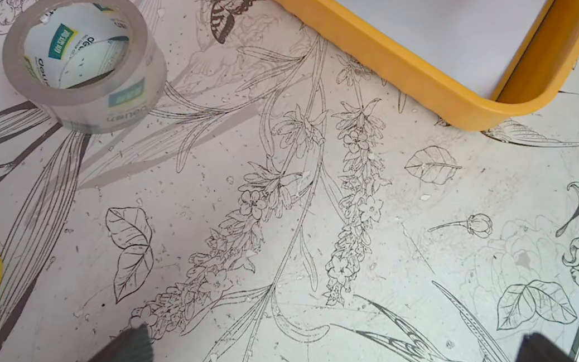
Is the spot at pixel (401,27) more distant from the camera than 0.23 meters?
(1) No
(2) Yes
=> (2)
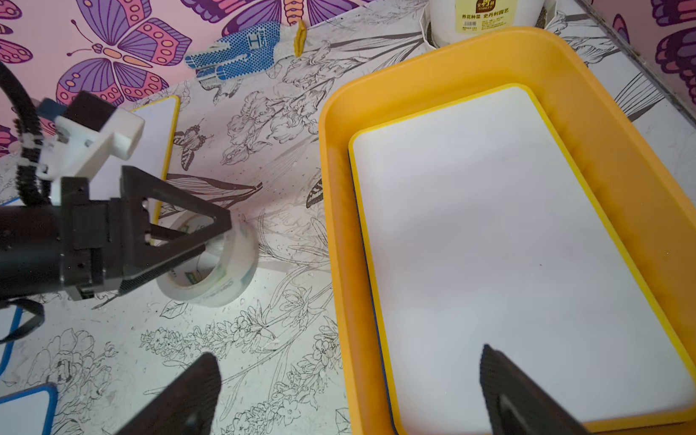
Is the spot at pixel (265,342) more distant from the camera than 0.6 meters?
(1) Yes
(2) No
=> (2)
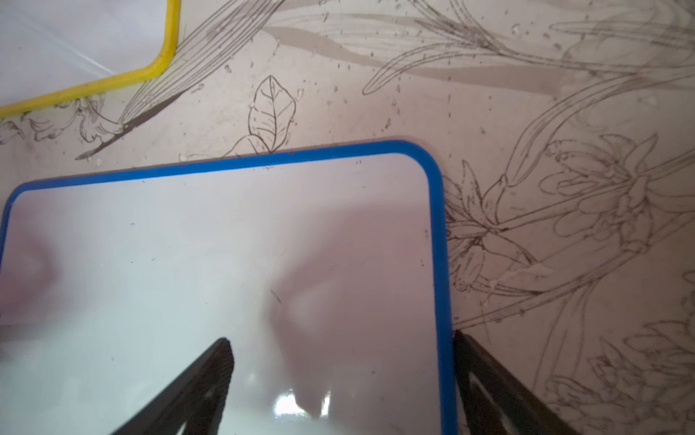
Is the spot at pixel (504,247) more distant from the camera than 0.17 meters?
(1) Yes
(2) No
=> (2)
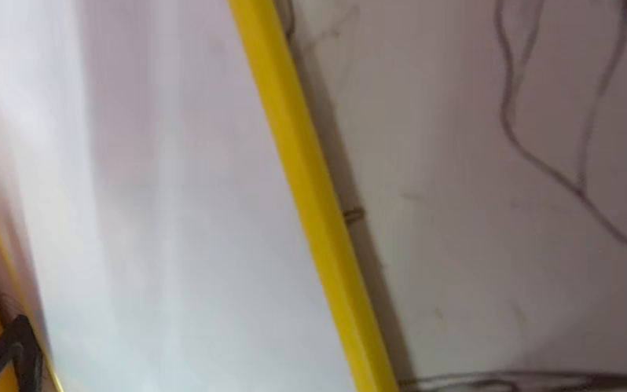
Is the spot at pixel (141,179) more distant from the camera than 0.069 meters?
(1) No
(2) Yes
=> (2)
